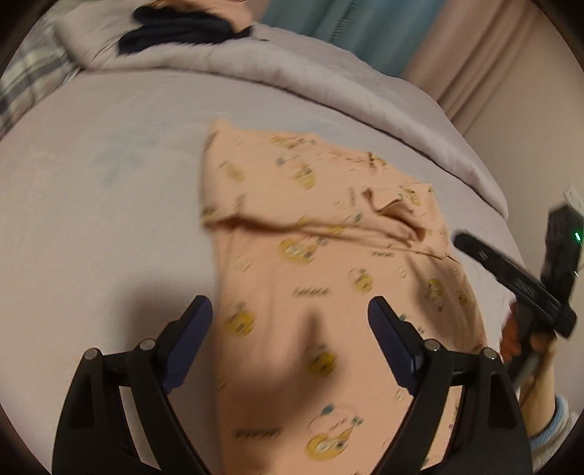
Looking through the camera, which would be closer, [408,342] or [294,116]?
[408,342]

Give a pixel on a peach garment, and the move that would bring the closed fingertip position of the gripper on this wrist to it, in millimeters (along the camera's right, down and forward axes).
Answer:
[328, 263], offset (33, -10, 71)

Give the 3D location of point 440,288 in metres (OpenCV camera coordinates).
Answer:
(0.189, 0.066, 0.235)

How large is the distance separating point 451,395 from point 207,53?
2.180 ft

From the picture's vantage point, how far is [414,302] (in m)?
0.209

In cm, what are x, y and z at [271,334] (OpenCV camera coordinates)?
(-1.5, 7.1, 15.0)

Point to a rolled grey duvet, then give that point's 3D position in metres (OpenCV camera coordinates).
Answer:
(328, 84), at (0.072, -0.303, 0.367)

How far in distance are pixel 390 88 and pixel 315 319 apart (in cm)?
75.0

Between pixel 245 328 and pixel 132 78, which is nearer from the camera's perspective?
pixel 245 328

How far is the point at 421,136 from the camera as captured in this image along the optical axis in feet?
1.398

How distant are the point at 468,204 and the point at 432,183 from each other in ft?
0.562

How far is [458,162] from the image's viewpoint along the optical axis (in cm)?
46.7

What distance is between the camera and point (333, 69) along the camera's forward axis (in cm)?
40.0

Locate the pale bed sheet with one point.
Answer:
(91, 182)

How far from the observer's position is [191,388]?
111mm

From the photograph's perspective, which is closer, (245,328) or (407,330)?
(407,330)

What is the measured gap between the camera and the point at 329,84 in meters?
0.367

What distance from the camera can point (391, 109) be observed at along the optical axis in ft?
1.291

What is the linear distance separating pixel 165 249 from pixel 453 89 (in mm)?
1585

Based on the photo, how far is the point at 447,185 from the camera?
0.439 meters
